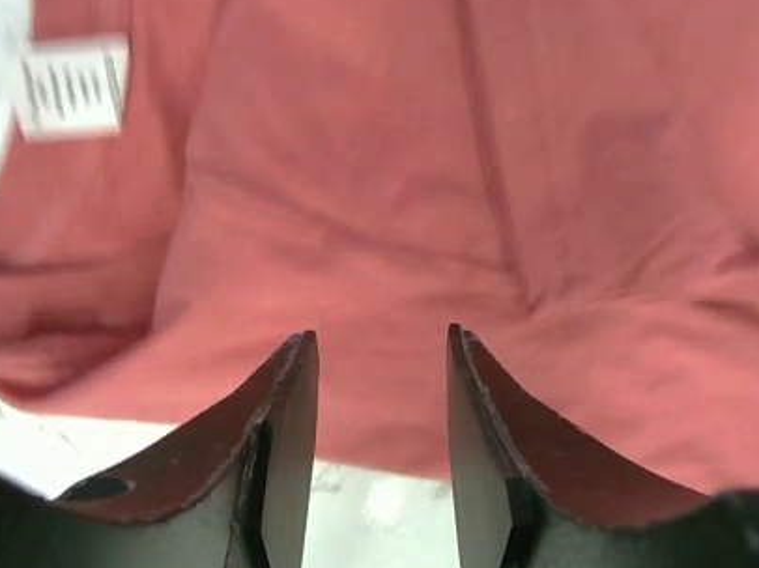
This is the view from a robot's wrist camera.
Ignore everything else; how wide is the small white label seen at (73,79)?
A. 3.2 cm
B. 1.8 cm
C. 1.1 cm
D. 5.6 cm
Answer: A. 3.2 cm
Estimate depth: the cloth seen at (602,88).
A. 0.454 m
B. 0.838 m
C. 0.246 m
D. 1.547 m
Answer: C. 0.246 m
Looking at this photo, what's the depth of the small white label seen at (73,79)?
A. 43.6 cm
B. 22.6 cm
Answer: B. 22.6 cm
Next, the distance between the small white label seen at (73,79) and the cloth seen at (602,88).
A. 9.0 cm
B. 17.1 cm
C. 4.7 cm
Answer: B. 17.1 cm
